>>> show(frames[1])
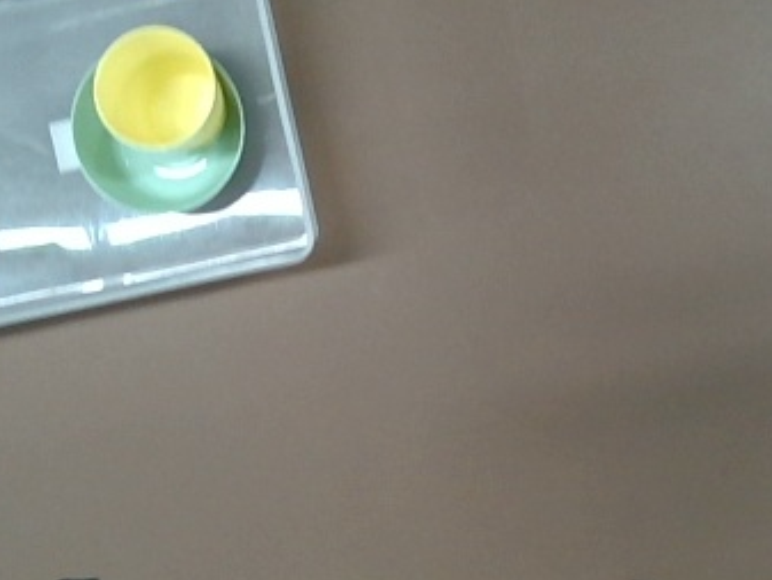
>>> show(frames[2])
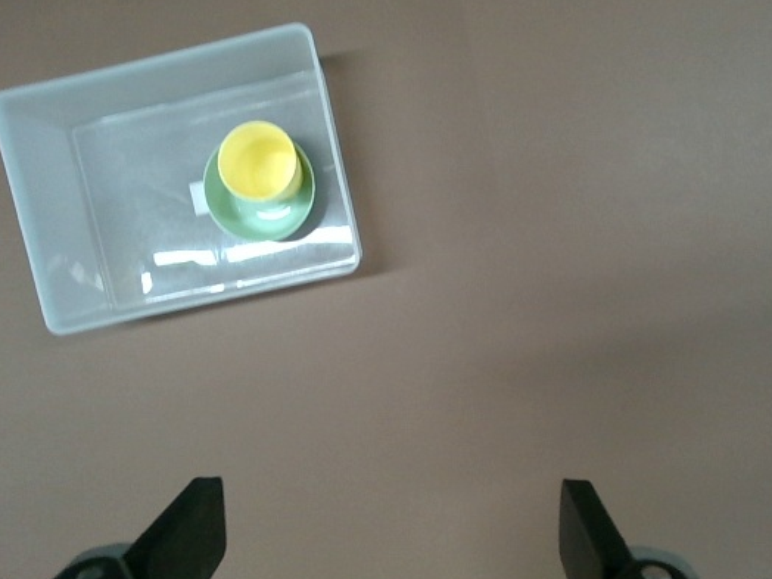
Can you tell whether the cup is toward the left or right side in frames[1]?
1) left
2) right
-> 1)
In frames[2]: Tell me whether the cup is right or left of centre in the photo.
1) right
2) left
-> 2)
